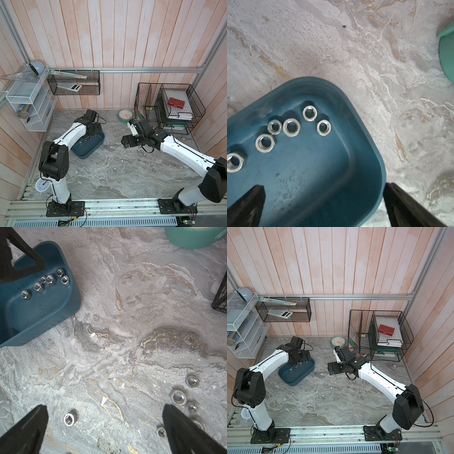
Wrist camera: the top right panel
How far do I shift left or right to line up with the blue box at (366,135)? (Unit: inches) 1.8 in to the right
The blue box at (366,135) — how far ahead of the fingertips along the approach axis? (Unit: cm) 5.3 cm
